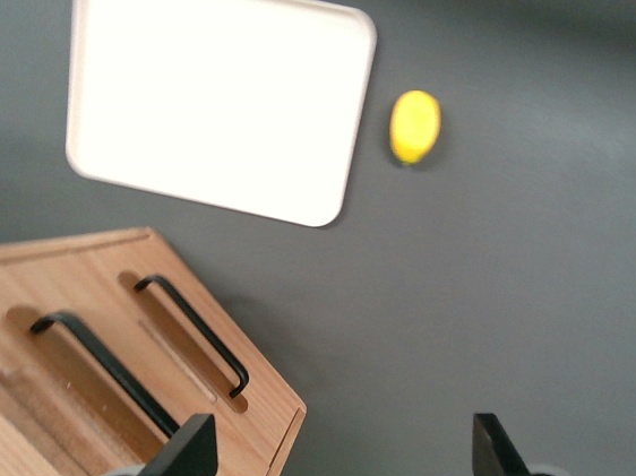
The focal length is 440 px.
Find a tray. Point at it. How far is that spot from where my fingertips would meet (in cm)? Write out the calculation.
Where the fingertips would meet: at (340, 421), depth ≈ 15.5 cm
Tray: at (216, 107), depth ≈ 56.2 cm
Forward = object depth - fingertip depth = 56.2 - 15.5 = 40.7 cm
Right of the fingertips ≈ -18.6 cm
Down from the fingertips ≈ -26.6 cm
Distance = sqrt(forward^2 + right^2 + down^2) = sqrt(40.7^2 + (-18.6)^2 + (-26.6)^2) = 52.1 cm
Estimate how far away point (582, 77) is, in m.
0.52
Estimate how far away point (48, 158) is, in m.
0.60
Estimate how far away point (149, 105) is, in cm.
56.8
